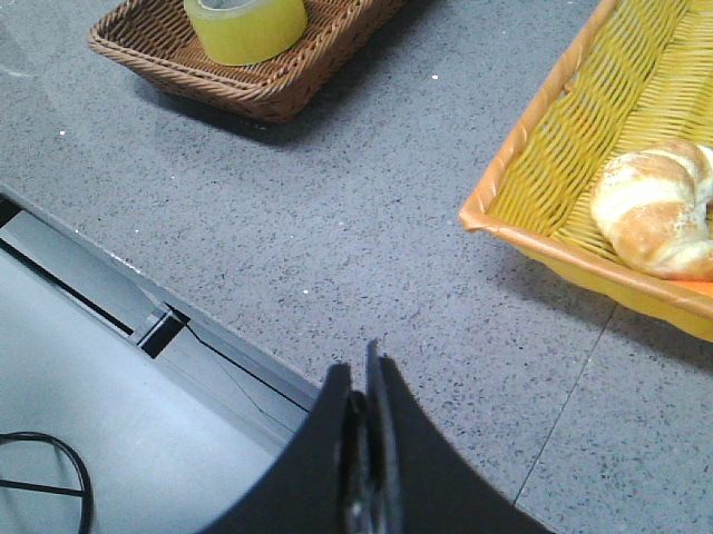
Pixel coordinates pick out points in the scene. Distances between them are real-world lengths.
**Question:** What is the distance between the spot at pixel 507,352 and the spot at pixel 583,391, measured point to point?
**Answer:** 4.5 centimeters.

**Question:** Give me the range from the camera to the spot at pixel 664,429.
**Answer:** 28.7 centimeters.

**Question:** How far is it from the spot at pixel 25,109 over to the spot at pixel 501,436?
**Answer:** 57.7 centimeters.

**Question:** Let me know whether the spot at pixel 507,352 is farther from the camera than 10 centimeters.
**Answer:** Yes.

